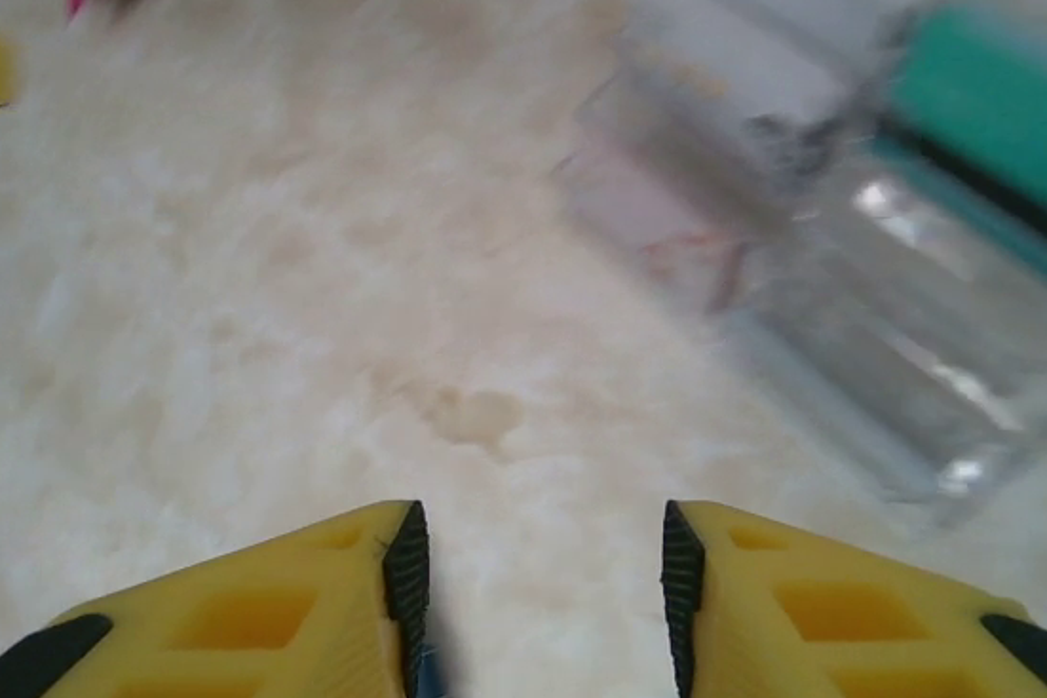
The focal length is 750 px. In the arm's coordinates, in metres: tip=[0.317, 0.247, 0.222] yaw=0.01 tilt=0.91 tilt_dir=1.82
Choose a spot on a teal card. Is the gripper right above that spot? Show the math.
Teal card: pixel (1027, 134)
Where the gripper would land: (705, 573)
Offset right in the picture ≈ 0.107 m
Offset up in the picture ≈ 0.107 m
Picture right, in the arm's axes = (cos(yaw), sin(yaw)) = (cos(0.01), sin(0.01)) = (1.000, 0.010)
Picture up, in the arm's axes = (-sin(yaw), cos(yaw)) = (-0.010, 1.000)
Move = offset right × picture right + offset up × picture up = 0.107 × (1.000, 0.010) + 0.107 × (-0.010, 1.000) = (0.106, 0.108) m
New position = tip + move = (0.317, 0.247) + (0.106, 0.108) = (0.423, 0.355) m
Distance to move = √(0.106² + 0.108²) = 0.151 m
Lined up (within 0.02 m)? 0.151 ≥ 0.02, so no
